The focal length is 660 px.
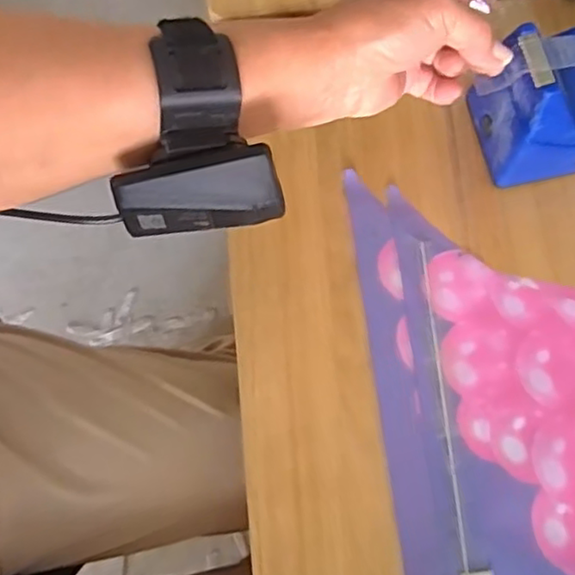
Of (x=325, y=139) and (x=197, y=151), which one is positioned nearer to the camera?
(x=197, y=151)

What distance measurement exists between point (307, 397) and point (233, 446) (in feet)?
0.19

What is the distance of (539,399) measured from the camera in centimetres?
38.2

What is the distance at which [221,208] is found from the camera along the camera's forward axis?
11.30 inches

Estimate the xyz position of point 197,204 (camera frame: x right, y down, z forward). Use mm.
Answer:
(-38, -37, 287)

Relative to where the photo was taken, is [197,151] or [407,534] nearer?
[197,151]

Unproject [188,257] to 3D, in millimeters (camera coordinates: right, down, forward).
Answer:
(-136, -45, 954)

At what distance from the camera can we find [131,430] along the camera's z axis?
40.8cm

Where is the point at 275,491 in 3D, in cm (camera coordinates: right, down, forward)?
(-0.5, 11.2, 38.5)

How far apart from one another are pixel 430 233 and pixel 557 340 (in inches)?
3.89

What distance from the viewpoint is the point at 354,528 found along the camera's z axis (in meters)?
0.37

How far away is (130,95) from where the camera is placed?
0.28m

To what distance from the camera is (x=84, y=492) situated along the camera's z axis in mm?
398

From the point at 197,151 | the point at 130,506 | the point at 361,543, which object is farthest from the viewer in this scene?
the point at 130,506

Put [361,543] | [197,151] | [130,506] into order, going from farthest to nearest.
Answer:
[130,506] → [361,543] → [197,151]

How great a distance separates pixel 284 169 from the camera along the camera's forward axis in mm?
429

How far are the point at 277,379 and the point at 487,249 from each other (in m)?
0.15

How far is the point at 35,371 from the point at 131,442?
71mm

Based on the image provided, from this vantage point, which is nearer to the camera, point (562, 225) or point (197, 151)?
point (197, 151)

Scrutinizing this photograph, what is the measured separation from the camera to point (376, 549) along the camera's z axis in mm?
369

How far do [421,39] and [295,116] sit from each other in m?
0.07

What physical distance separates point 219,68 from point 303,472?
0.23m

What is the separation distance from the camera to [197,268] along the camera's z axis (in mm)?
950
